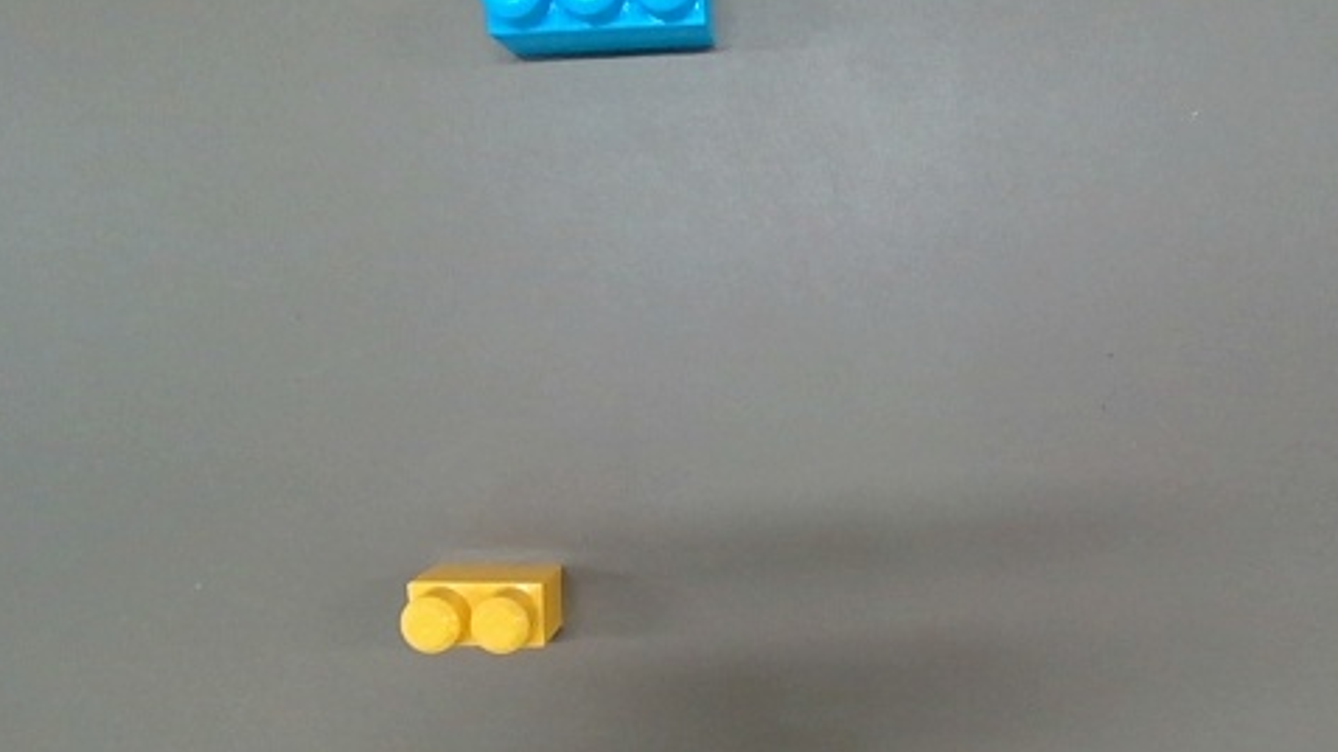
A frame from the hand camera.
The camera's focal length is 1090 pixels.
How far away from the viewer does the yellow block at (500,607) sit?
Maybe 481 mm.
